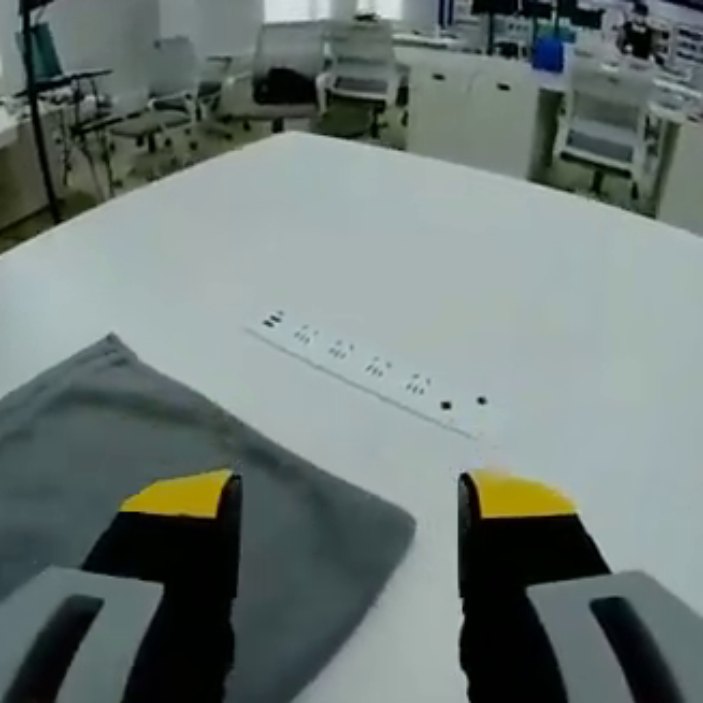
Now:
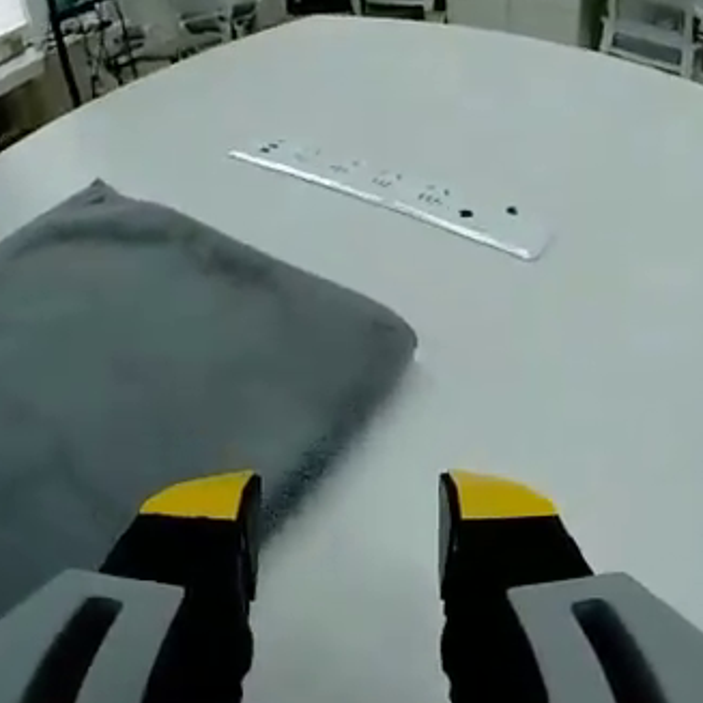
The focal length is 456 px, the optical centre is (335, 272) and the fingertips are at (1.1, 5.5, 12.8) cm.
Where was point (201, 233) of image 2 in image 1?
[232, 424]
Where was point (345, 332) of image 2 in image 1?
[372, 540]
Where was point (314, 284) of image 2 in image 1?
[342, 486]
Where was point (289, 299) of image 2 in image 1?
[322, 503]
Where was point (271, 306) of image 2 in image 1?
[306, 507]
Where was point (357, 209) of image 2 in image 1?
[357, 399]
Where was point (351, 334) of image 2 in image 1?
[378, 542]
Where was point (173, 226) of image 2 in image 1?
[203, 412]
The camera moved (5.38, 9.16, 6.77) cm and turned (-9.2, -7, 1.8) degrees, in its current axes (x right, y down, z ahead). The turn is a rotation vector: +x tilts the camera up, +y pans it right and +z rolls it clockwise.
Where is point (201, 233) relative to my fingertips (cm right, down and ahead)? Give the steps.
In image 1: (232, 424)
Lens distortion: too large to triangulate
Depth by eye ≈ 29.6 cm
Right of the camera ≈ -9.1 cm
Down from the camera ≈ -2.6 cm
Offset = (right, down, depth) − fingertips = (-9.1, -2.6, 29.6) − (1.1, 5.5, 12.8) = (-10.2, -8.1, 16.8) cm
Between the fingers? no
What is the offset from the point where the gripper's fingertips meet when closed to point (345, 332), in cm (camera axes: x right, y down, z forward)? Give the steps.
In image 1: (372, 540)
Lens distortion: too large to triangulate
Depth by eye ≈ 21.6 cm
Right of the camera = (x − centre x) × depth / focal length = (345 − 335) × 21.6 / 456 = 0.5 cm
Down from the camera = (y − centre y) × depth / focal length = (332 − 272) × 21.6 / 456 = 2.8 cm
Offset = (right, down, depth) − fingertips = (0.5, 2.8, 21.6) − (1.1, 5.5, 12.8) = (-0.6, -2.7, 8.8) cm
Between the fingers? no
